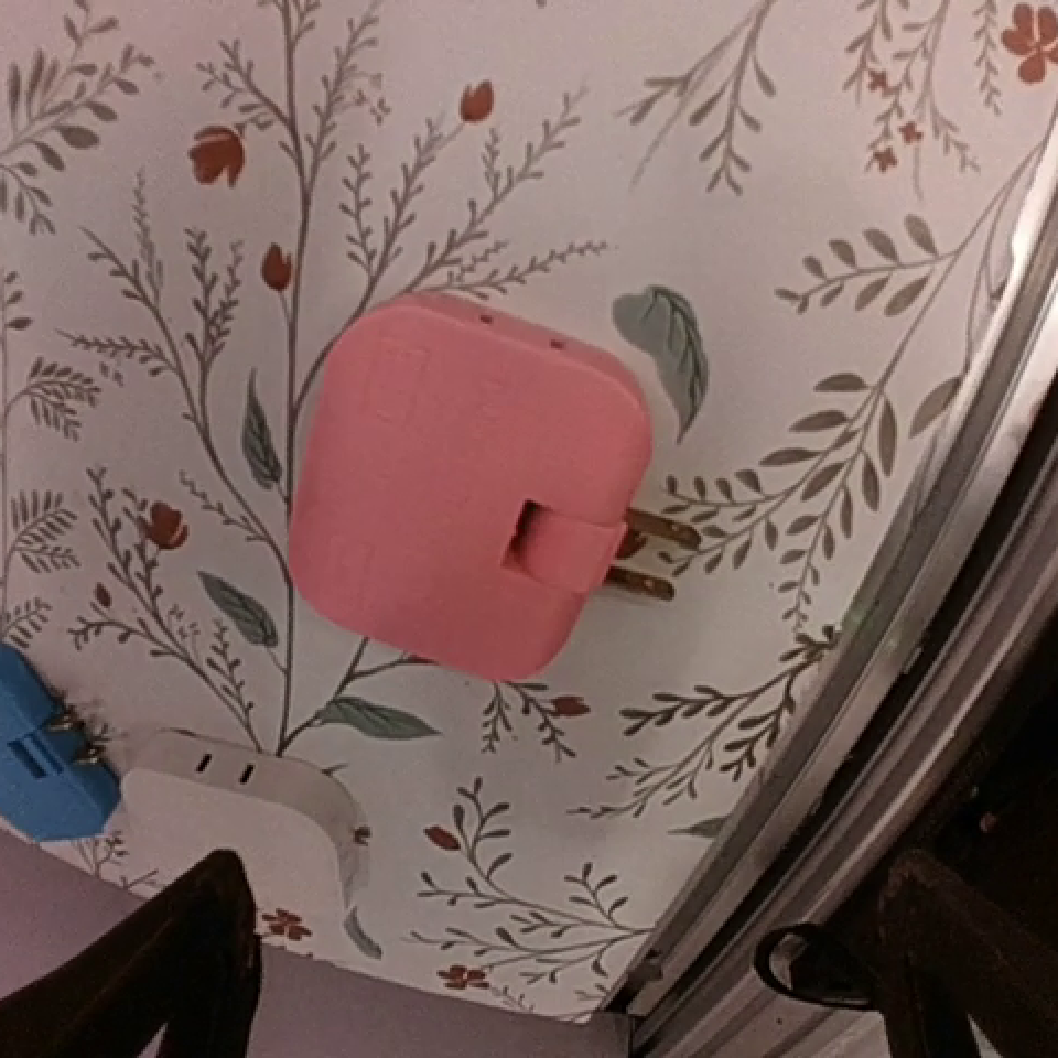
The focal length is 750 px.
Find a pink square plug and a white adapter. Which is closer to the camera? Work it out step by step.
Pink square plug: at (466, 486), depth: about 12.6 cm
White adapter: at (241, 816), depth: about 17.3 cm
Compare the depths: 12.6 < 17.3
Closer: pink square plug
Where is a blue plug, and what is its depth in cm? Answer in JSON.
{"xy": [9, 739], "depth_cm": 17.3}
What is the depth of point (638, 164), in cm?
11.5
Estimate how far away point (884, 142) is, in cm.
10.9
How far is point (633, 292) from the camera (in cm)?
12.5
